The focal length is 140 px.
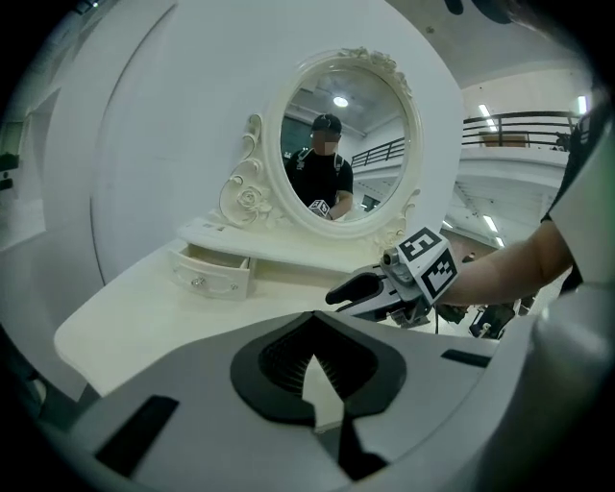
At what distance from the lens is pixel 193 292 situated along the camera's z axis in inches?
9.35

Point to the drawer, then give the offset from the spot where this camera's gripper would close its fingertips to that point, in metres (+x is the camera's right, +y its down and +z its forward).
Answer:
[213, 271], offset (-0.181, -0.004, 0.125)

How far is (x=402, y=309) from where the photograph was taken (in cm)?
17.9

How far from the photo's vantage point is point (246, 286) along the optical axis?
10.73 inches

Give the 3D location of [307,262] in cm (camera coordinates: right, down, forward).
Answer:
(-0.2, 4.6, 35.4)

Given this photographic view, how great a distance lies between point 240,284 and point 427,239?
1.058ft

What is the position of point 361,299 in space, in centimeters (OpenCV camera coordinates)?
(7.7, 8.0, 19.7)

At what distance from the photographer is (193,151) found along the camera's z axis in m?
0.317

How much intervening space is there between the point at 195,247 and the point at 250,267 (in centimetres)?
13.8

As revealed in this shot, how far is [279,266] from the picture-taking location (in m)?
0.428

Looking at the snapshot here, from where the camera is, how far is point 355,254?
0.500 m

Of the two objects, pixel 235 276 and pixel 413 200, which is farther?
pixel 413 200

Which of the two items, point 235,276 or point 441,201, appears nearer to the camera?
point 235,276

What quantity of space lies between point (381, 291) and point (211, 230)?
1.267 ft

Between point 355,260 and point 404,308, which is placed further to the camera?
point 355,260

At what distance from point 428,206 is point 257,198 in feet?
2.209

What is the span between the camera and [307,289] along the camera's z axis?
400mm

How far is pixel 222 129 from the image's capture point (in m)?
0.315
